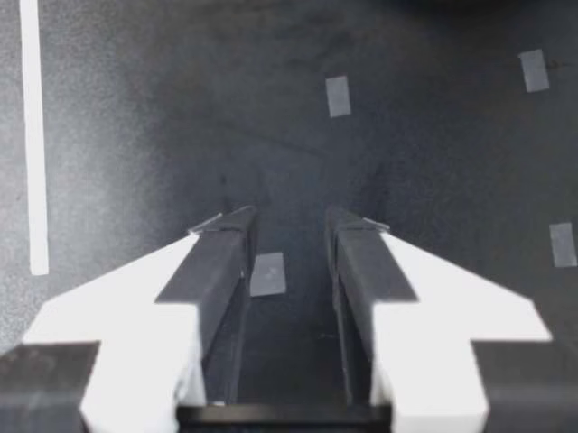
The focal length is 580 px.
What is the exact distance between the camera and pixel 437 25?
27.1 centimetres

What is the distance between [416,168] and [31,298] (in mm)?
196

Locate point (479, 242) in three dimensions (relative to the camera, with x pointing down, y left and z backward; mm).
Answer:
(8, -86, -258)

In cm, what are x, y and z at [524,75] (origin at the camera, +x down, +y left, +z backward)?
(-6.9, -10.9, -26.4)

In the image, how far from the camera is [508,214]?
0.26 metres

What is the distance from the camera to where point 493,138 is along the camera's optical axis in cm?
26.2

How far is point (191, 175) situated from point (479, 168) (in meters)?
0.13

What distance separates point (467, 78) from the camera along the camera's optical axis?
267 millimetres

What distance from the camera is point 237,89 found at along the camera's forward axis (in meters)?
0.28

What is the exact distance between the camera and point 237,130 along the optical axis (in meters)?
0.28

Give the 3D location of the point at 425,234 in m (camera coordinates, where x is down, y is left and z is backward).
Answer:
(0.004, -0.063, -0.262)

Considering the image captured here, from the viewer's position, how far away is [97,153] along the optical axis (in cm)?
28.6

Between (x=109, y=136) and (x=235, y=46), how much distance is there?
77 millimetres

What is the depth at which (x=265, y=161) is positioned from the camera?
0.28 meters

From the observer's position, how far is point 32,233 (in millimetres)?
286

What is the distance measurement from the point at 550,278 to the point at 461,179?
0.06 m

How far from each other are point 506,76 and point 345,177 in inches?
3.43
